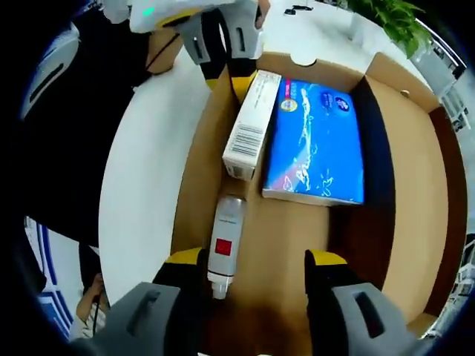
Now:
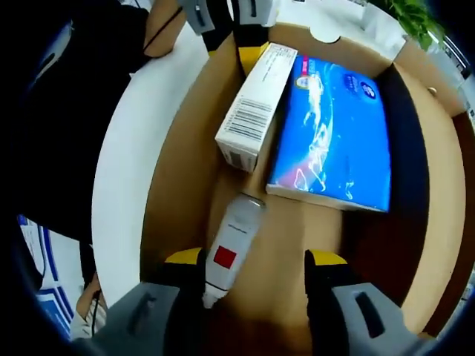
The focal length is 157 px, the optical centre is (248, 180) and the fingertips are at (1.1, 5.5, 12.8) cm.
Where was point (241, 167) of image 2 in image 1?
[241, 177]
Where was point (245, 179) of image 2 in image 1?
[244, 187]
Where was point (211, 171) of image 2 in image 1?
[219, 181]
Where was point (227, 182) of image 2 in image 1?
[230, 190]
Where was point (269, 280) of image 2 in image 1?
[265, 269]
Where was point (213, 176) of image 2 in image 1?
[218, 187]
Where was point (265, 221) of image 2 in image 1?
[261, 219]
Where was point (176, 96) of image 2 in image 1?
[178, 112]
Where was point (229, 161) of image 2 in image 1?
[231, 173]
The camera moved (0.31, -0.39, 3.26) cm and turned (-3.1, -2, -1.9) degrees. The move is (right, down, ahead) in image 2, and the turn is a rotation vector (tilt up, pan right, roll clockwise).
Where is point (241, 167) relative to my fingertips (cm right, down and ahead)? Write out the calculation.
Match in image 1: (241, 177)
Lens distortion: small
With the camera's turn undone = (241, 177) rotated by (3.1, 2, 1.9) degrees = (247, 168)
Disparity in x = 247 - 241 = 6 px, too small to triangulate
Estimated depth ~ 13.9 cm
Right of the camera = (x - centre x) * depth / focal length = (241 - 248) * 13.9 / 157 = -0.6 cm
Down from the camera = (y - centre y) * depth / focal length = (167 - 180) * 13.9 / 157 = -1.2 cm
Offset = (right, down, depth) - fingertips = (-0.6, -1.2, 13.9) - (1.1, 5.5, 12.8) = (-1.7, -6.7, 1.1) cm
If I closed now, would that point be between the fingertips? no
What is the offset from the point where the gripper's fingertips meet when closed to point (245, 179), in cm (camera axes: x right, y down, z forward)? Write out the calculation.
Match in image 1: (244, 187)
Lens distortion: small
With the camera's turn undone = (244, 187) rotated by (3.1, 2, 1.9) degrees = (249, 178)
Disparity in x = 249 - 245 = 4 px, too small to triangulate
Estimated depth ~ 15.2 cm
Right of the camera = (x - centre x) * depth / focal length = (245 - 248) * 15.2 / 157 = -0.3 cm
Down from the camera = (y - centre y) * depth / focal length = (179 - 180) * 15.2 / 157 = -0.1 cm
Offset = (right, down, depth) - fingertips = (-0.3, -0.1, 15.2) - (1.1, 5.5, 12.8) = (-1.4, -5.6, 2.4) cm
If I closed now, would that point be between the fingertips? no
